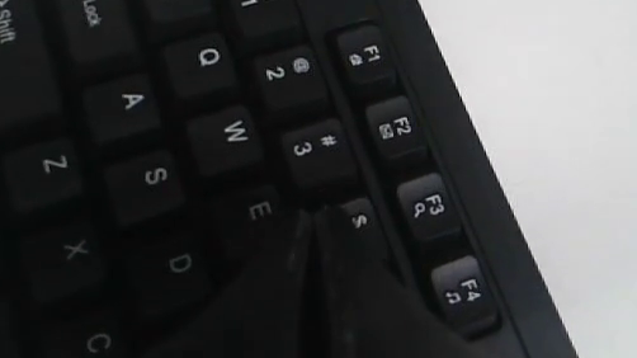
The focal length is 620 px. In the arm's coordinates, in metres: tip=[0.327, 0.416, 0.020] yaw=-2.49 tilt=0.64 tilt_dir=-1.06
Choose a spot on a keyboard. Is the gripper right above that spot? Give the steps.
Keyboard: pixel (122, 95)
Where the gripper would land: (303, 288)
Error right in the image: about -0.041 m
Error up in the image: about 0.040 m
Image right, in the arm's axes = (cos(yaw), sin(yaw)) = (cos(-2.49), sin(-2.49)) = (-0.795, -0.606)
Image up, in the arm's axes = (-sin(yaw), cos(yaw)) = (0.606, -0.795)
Move = error right * image right + error up * image up = -0.041 * (-0.795, -0.606) + 0.040 * (0.606, -0.795) = (0.057, -0.007) m
Target = tip + move = (0.327, 0.416) + (0.057, -0.007) = (0.384, 0.409) m
Distance to move = sqrt(0.057^2 + (-0.007)^2) = 0.057 m
Lined up (within 0.02 m)? 0.057 >= 0.02, so no
